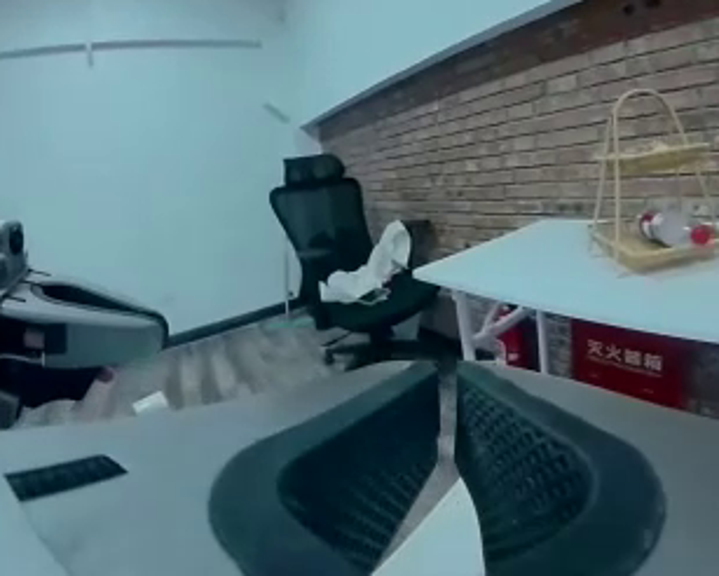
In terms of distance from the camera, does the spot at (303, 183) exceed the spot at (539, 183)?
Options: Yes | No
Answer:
Yes
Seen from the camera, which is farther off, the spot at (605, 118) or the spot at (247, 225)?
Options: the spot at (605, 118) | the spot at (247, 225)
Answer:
the spot at (247, 225)
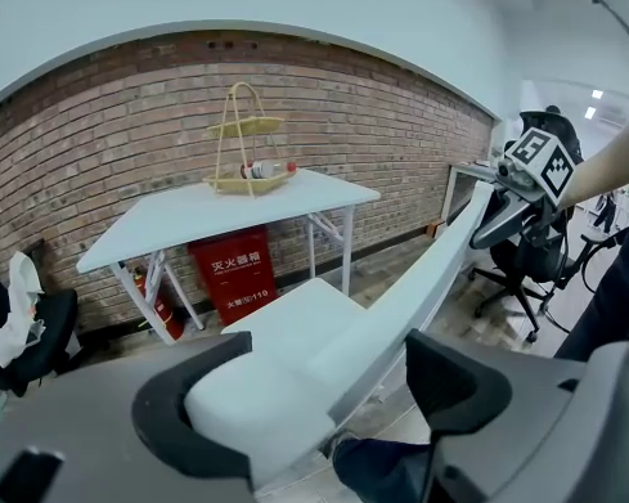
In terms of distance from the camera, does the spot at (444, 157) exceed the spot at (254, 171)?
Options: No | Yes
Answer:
Yes
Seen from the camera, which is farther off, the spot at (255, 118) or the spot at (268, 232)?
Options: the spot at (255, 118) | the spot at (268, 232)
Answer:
the spot at (268, 232)
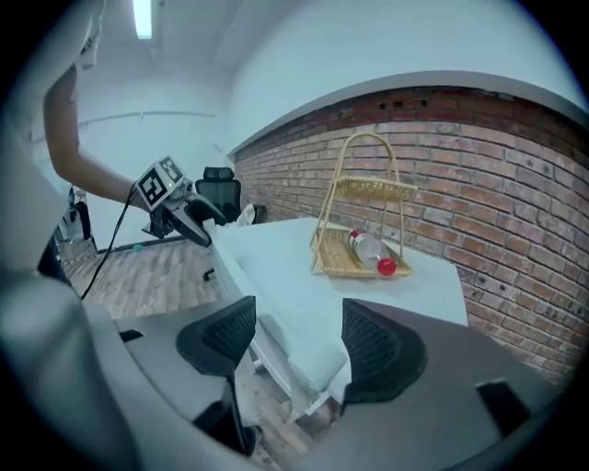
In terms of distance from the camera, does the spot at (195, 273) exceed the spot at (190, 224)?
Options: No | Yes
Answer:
Yes
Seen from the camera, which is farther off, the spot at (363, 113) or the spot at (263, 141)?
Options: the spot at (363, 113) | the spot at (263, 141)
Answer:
the spot at (263, 141)
